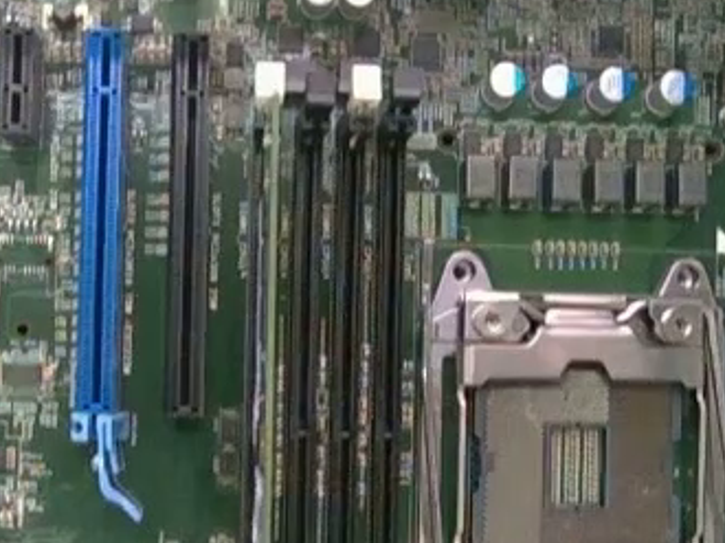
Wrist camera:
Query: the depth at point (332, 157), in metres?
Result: 0.218
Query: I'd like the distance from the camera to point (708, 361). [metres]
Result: 0.226
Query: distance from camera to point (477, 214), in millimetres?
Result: 224
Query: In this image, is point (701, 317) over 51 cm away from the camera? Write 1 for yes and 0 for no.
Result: 0
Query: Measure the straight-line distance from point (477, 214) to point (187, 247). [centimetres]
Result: 7.2
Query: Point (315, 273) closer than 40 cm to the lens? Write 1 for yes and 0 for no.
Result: 1
